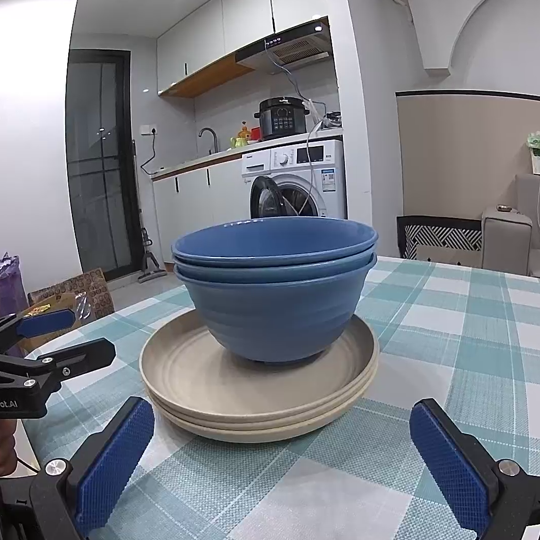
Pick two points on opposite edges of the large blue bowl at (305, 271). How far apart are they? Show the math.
Real size ≈ 13.0 cm
Edge pixels: (182, 273), (370, 261)
Size in the image = √((370 - 182)² + (273 - 261)²) = 188 px
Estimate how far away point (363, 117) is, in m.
1.187
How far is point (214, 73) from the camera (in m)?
1.928
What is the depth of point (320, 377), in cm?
24.4
